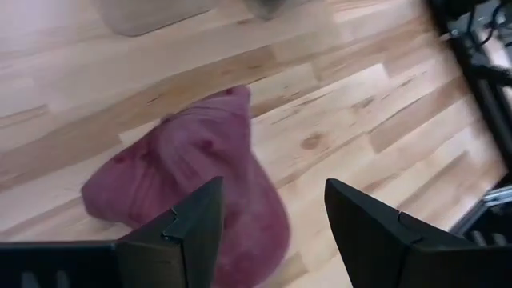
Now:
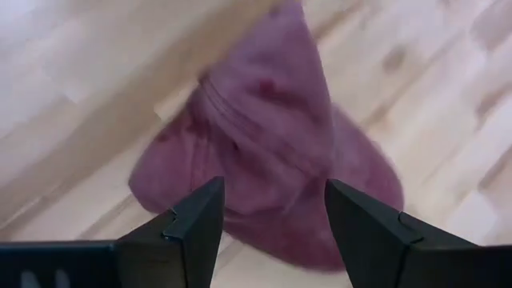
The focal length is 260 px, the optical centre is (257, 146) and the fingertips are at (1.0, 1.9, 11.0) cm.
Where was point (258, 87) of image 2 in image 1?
[200, 143]
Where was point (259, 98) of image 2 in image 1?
[200, 151]
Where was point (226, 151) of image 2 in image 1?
[167, 183]
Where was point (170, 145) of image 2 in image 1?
[124, 166]
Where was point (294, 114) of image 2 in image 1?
[222, 168]
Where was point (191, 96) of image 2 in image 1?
[152, 131]
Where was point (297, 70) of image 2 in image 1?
[231, 138]
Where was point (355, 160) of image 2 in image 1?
[260, 209]
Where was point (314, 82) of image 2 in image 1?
[242, 149]
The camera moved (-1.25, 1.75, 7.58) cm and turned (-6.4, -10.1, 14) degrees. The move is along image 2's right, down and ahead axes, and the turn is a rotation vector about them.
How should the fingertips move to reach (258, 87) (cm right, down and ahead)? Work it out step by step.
In image 1: (200, 143)
Lens distortion: small
Without the rotation = (200, 143) rotated by (6.4, 10.1, -14) degrees = (244, 123)
Parallax in y = 123 - 87 = 36 px
Pixels from centre = 123 - 146 = -23 px
Depth = (focal length × move down - pixels from centre × move ahead) / parallax = (260 × 1.75 - (-23) × 7.58) / 36 = (455 - (-174.34)) / 36 = 629.34 / 36 = 17.5 cm
Right of the camera = (x - centre x) × depth / focal length = (258 - 257) × 17.5 / 260 = 0.1 cm
Down from the camera = (y - centre y) × depth / focal length = (87 - 146) × 17.5 / 260 = -4.0 cm
Offset = (right, down, depth) - fingertips = (0.1, -4.0, 17.5) - (1.0, 1.9, 11.0) = (-0.9, -5.9, 6.5) cm
Is that point where the fingertips would close? no
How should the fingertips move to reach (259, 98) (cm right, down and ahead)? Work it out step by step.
In image 1: (200, 151)
Lens distortion: small
Without the rotation = (200, 151) rotated by (6.4, 10.1, -14) degrees = (246, 130)
Parallax in y = 130 - 98 = 32 px
Pixels from centre = 130 - 146 = -16 px
Depth = (focal length × move down - pixels from centre × move ahead) / parallax = (260 × 1.75 - (-16) × 7.58) / 32 = (455 - (-121.28)) / 32 = 576.28 / 32 = 18.0 cm
Right of the camera = (x - centre x) × depth / focal length = (259 - 257) × 18.0 / 260 = 0.1 cm
Down from the camera = (y - centre y) × depth / focal length = (98 - 146) × 18.0 / 260 = -3.3 cm
Offset = (right, down, depth) - fingertips = (0.1, -3.3, 18.0) - (1.0, 1.9, 11.0) = (-0.9, -5.2, 7.0) cm
Is that point where the fingertips would close? no
